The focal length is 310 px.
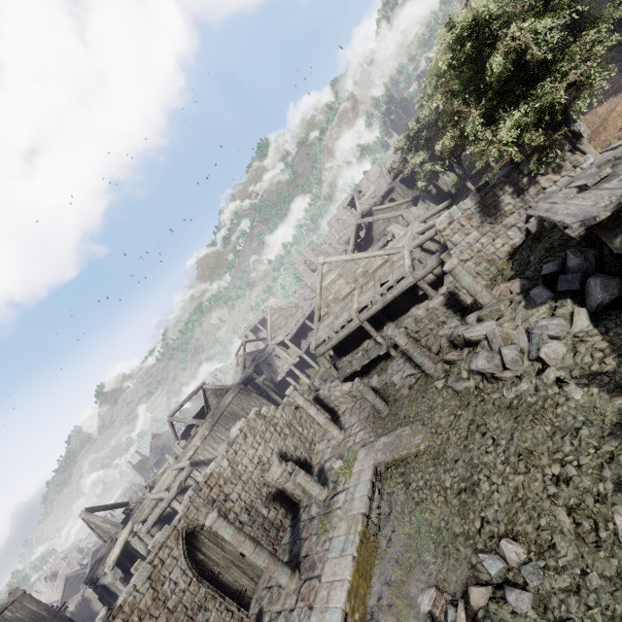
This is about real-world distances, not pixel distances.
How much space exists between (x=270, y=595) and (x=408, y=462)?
7561 millimetres

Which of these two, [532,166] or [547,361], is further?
[532,166]

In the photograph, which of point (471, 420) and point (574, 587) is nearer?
point (574, 587)

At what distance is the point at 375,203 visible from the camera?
110 feet

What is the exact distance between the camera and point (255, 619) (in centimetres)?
1179

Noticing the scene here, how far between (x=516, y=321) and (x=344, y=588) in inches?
375

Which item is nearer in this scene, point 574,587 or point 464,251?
point 574,587

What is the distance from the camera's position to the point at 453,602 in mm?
6977

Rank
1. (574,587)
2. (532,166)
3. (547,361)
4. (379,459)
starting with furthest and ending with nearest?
(379,459) > (532,166) > (547,361) > (574,587)

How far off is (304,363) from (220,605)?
26694mm

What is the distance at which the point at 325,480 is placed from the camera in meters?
15.4

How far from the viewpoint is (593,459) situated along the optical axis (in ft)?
21.0

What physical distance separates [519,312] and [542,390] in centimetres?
268

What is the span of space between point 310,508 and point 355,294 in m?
12.1

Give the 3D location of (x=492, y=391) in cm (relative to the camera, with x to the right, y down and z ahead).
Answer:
(571, 253, 980)

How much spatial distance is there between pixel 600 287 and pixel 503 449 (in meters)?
4.90

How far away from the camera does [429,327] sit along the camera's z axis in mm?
15109

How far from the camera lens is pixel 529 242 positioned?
11758 millimetres

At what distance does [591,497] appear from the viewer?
6.12 m

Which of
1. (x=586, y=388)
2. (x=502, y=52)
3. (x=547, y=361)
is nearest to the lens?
(x=586, y=388)

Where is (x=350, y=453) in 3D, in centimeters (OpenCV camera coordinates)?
(194, 702, 1534)

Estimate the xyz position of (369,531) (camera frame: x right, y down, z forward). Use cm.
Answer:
(203, 759, 1073)

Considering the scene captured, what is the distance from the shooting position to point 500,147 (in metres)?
9.42
